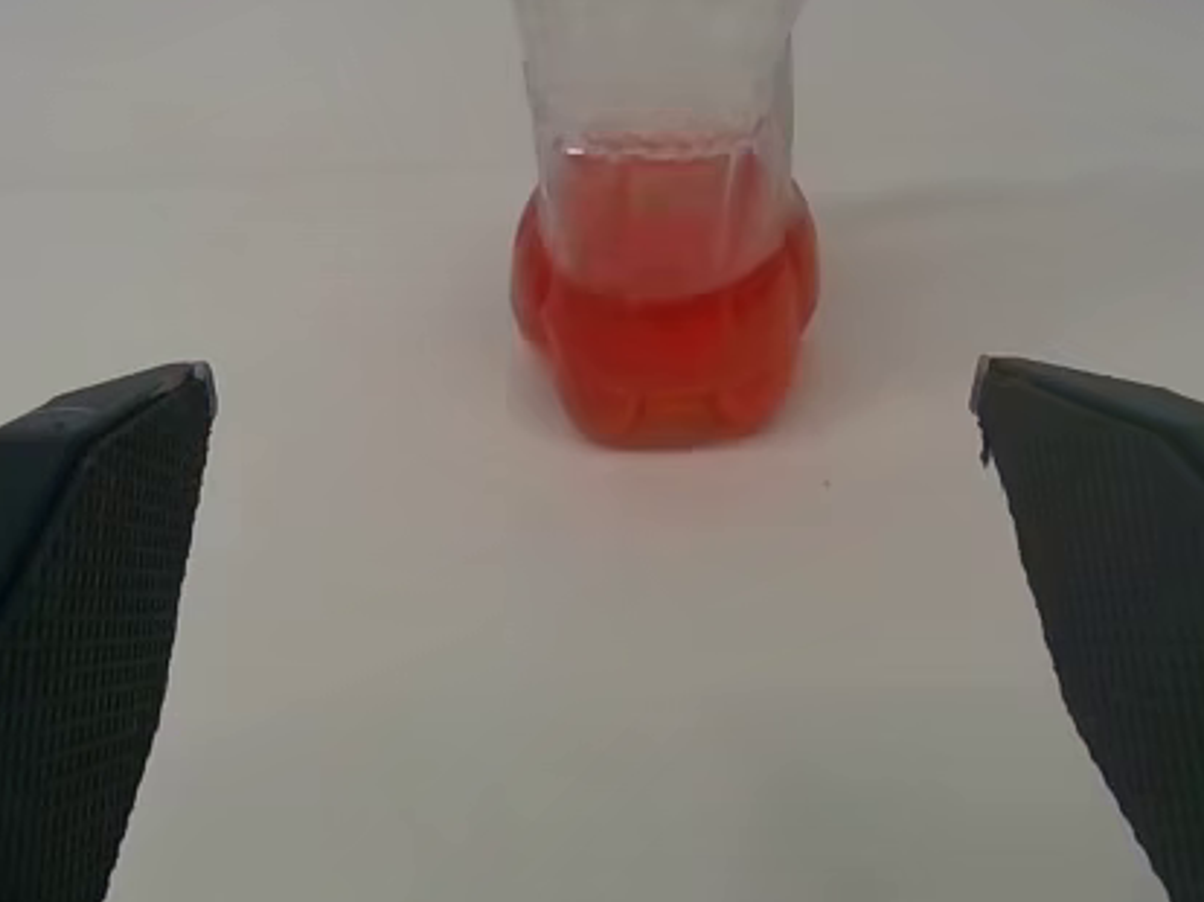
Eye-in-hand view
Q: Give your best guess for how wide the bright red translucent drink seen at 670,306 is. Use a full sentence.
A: Measured across, the bright red translucent drink seen at 670,306 comes to 57 millimeters.
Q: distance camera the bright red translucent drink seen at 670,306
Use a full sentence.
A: Relative to the camera, the bright red translucent drink seen at 670,306 sits at a depth of 202 millimeters.
